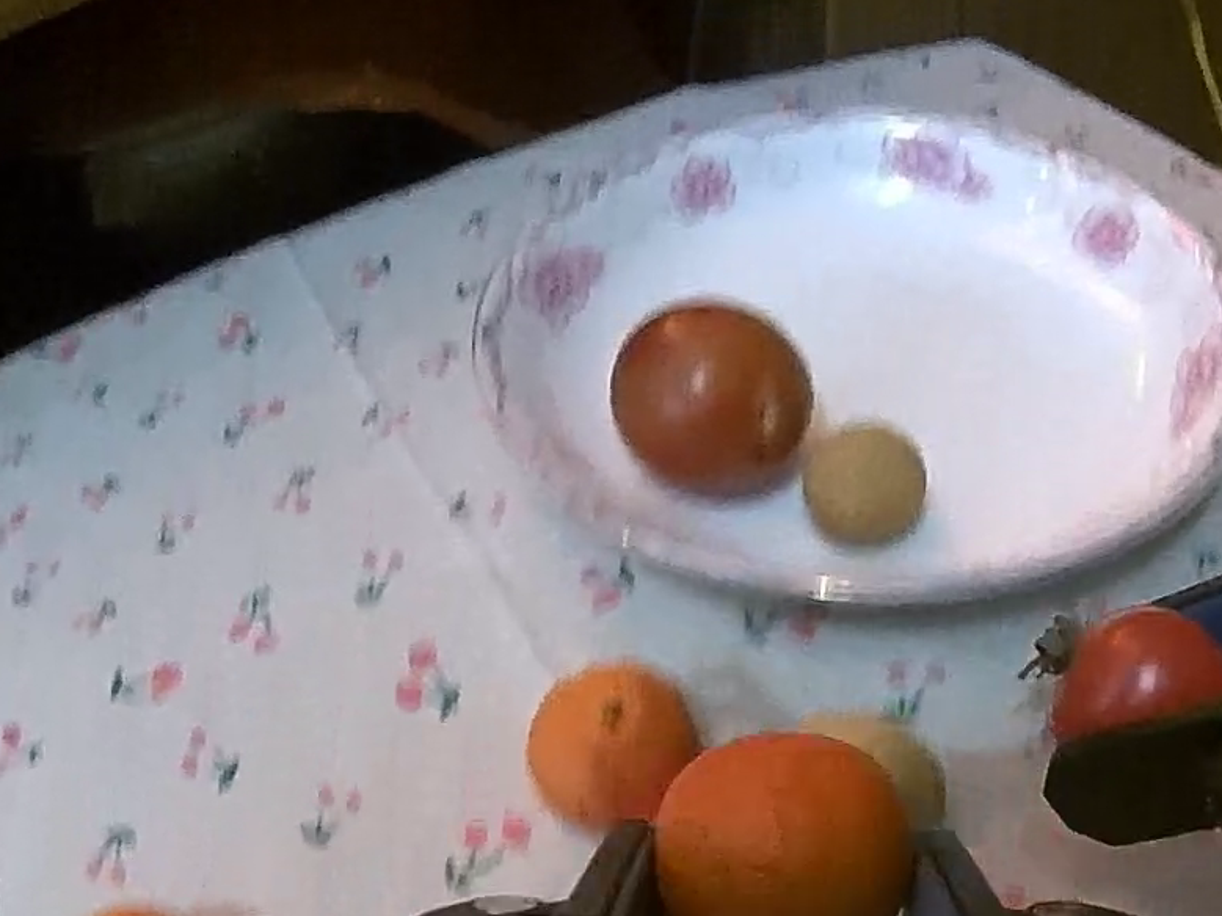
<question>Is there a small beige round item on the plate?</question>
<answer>Yes, there is.</answer>
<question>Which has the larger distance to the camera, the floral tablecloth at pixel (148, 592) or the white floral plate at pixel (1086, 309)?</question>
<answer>The white floral plate.</answer>
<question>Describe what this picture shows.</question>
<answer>A gripper is at an orange fruit on a table covered with a patterned cloth, near other round produce and a white plate holding a reddish round item and a beige one.</answer>
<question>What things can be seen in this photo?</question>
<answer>A plate, a patterned tablecloth, oranges, tomato-like red produce, small beige round items and dark gripper jaws are in view.</answer>
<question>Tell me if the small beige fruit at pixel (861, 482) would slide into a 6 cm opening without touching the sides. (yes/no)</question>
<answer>Yes.</answer>
